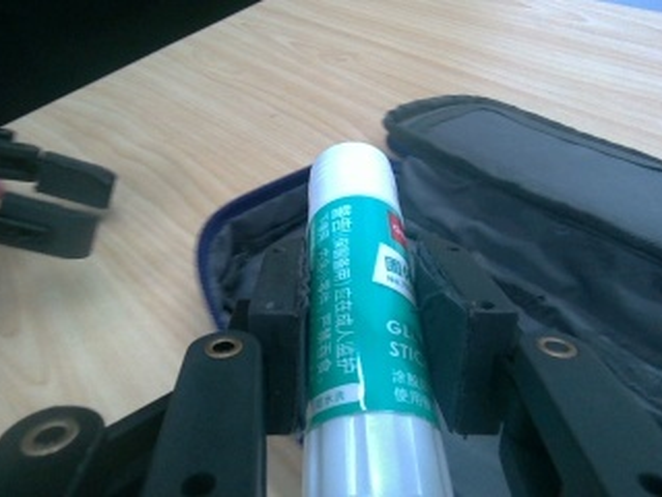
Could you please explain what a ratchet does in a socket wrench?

It lets the handle swing back freely while turning the fastener in only one direction.

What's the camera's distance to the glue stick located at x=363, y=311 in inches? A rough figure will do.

3 inches

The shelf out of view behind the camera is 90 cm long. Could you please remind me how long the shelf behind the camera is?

90 cm.

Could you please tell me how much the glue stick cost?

I'm sorry, but the photo can't tell me what it cost.

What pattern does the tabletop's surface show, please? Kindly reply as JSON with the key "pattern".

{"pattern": "wood grain"}

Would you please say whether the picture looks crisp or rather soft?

Rather soft.

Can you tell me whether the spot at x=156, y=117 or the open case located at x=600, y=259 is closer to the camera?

The open case located at x=600, y=259

